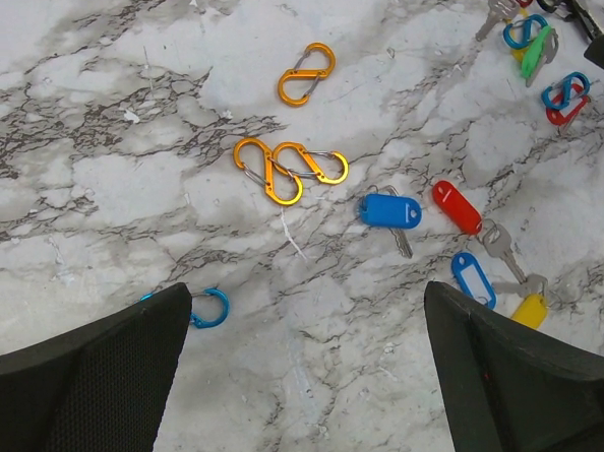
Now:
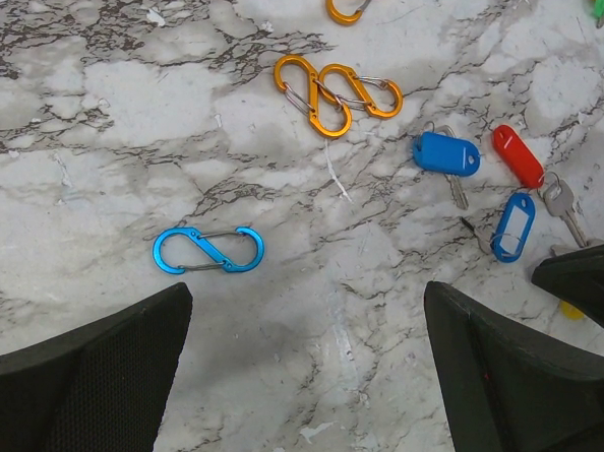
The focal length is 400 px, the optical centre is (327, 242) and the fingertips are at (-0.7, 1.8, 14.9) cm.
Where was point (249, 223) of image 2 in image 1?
[216, 284]
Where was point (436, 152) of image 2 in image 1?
[380, 210]
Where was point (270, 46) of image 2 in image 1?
[230, 130]
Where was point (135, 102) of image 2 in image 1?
[116, 188]
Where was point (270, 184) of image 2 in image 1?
[234, 249]
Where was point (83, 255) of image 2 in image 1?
[75, 321]
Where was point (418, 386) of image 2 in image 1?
[372, 417]
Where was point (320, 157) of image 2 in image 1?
[277, 223]
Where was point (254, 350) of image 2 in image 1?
[224, 393]
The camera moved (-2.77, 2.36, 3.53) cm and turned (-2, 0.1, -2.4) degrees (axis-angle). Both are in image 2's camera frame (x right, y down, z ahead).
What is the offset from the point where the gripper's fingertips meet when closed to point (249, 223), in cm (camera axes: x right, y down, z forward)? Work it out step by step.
Same point in image 1: (216, 284)
Lens distortion: small
Without the rotation = (216, 284) rotated by (2, -0.1, 2.4) degrees = (214, 265)
Disparity in y = 265 - 223 = 42 px
Pixels from centre = 265 - 242 = 23 px
Depth = (focal length × move down - pixels from centre × move ahead) / disparity = (400 × 2.36 - 23 × 3.53) / 42 = (944 - 81.19) / 42 = 862.81 / 42 = 20.5 cm
Right of the camera = (x - centre x) × depth / focal length = (249 - 327) × 20.5 / 400 = -4.0 cm
Down from the camera = (y - centre y) × depth / focal length = (223 - 242) × 20.5 / 400 = -1.0 cm
Offset = (right, down, depth) - fingertips = (-4.0, -1.0, 20.5) - (-0.7, 1.8, 14.9) = (-3.3, -2.8, 5.6) cm
If I closed now, would that point be between the fingertips? no
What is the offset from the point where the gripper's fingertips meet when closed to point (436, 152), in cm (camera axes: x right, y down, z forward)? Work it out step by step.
Same point in image 1: (380, 210)
Lens distortion: small
Without the rotation = (380, 210) rotated by (2, -0.1, 2.4) degrees = (381, 198)
Disparity in x = 381 - 436 = -55 px
Pixels from centre = 381 - 327 = 54 px
Depth = (focal length × move right - pixels from centre × move ahead) / disparity = (400 × (-2.77) - 54 × 3.53) / (-55) = (-1108 - 190.62) / (-55) = -1298.62 / (-55) = 23.6 cm
Right of the camera = (x - centre x) × depth / focal length = (436 - 327) × 23.6 / 400 = 6.4 cm
Down from the camera = (y - centre y) × depth / focal length = (152 - 242) × 23.6 / 400 = -5.3 cm
Offset = (right, down, depth) - fingertips = (6.4, -5.3, 23.6) - (-0.7, 1.8, 14.9) = (7.1, -7.1, 8.7) cm
If I closed now, would that point be between the fingertips? no
